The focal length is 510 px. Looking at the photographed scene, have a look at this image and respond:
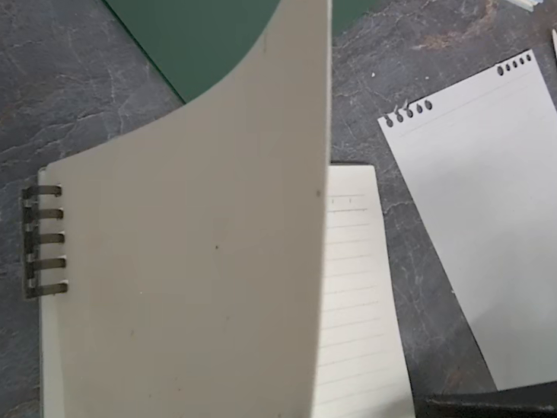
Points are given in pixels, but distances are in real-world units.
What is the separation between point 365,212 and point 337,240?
0.087 feet

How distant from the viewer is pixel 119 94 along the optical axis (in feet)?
0.830

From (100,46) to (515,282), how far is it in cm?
29.4

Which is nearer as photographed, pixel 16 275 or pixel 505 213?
pixel 16 275

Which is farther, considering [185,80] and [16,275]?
[185,80]

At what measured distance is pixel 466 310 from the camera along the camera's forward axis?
325mm

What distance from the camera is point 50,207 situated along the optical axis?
20.3 cm

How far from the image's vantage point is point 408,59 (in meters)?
0.342

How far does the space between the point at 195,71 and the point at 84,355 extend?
0.145 meters

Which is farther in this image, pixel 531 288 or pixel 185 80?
pixel 531 288

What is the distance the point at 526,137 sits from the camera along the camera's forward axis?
0.381 meters

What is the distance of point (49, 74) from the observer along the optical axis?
9.47 inches

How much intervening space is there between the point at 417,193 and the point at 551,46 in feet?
0.688

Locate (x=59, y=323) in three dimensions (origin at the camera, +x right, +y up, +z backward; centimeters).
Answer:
(-8.3, -4.0, -20.4)

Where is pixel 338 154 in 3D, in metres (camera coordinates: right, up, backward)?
(0.036, 0.031, -0.303)

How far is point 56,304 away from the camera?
207mm

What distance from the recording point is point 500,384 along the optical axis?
12.84 inches

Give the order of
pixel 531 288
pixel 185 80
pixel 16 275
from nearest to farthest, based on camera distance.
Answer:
pixel 16 275 < pixel 185 80 < pixel 531 288

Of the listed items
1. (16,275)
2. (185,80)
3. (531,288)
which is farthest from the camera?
(531,288)

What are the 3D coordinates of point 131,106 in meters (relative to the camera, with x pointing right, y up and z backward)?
(-0.072, 0.048, -0.254)

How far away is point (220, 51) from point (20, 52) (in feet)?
0.319

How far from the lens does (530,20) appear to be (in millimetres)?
411

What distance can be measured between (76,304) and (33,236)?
3.9 centimetres
